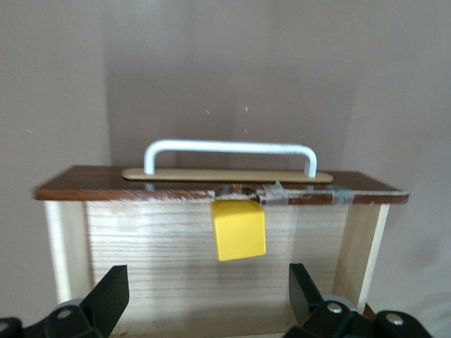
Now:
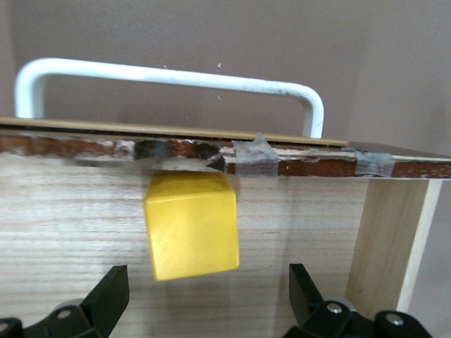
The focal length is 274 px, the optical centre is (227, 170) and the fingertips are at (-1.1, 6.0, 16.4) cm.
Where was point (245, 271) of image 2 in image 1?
[267, 256]
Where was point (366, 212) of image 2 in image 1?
[348, 217]
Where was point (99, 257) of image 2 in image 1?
[177, 247]
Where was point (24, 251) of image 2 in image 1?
[133, 243]
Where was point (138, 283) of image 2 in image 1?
[199, 263]
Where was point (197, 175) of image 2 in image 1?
[241, 200]
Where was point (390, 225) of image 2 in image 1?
[362, 227]
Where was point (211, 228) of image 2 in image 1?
[250, 232]
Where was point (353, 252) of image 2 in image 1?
[340, 244]
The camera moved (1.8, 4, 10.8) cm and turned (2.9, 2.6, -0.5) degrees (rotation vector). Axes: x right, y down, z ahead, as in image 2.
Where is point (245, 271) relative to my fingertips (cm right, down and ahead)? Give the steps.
Same point in image 1: (267, 256)
Lens distortion: small
Corrected for the turn = (267, 256) rotated by (-2.9, -2.6, 0.5) degrees = (254, 271)
Shift in x = 254 - 245 = 9 px, too small to triangulate
Estimated depth ≈ 21.2 cm
Right of the camera = (x - centre x) × depth / focal length = (245 - 227) × 21.2 / 274 = 1.4 cm
Down from the camera = (y - centre y) × depth / focal length = (271 - 170) × 21.2 / 274 = 7.8 cm
Offset = (right, down, depth) - fingertips = (1.4, 7.8, 21.2) - (-1.1, 6.0, 16.4) = (2.5, 1.8, 4.8) cm
Between the fingers? no
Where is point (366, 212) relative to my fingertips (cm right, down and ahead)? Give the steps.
Same point in image 1: (348, 217)
Lens distortion: small
Corrected for the turn = (348, 217) rotated by (-2.9, -2.6, 0.5) degrees = (334, 231)
Shift in x = 334 - 366 = -32 px
Pixels from centre = 334 - 227 = 107 px
Depth = (focal length × move right - pixels from centre × move ahead) / shift = (274 × 1.8 - 107 × 10.8) / (-32) = (493.2 - 1155.6) / (-32) = -662.4 / (-32) = 20.7 cm
Right of the camera = (x - centre x) × depth / focal length = (366 - 227) × 20.7 / 274 = 10.5 cm
Down from the camera = (y - centre y) × depth / focal length = (212 - 170) × 20.7 / 274 = 3.2 cm
Offset = (right, down, depth) - fingertips = (10.5, 3.2, 20.7) - (-1.1, 6.0, 16.4) = (11.6, -2.8, 4.3) cm
Between the fingers? no
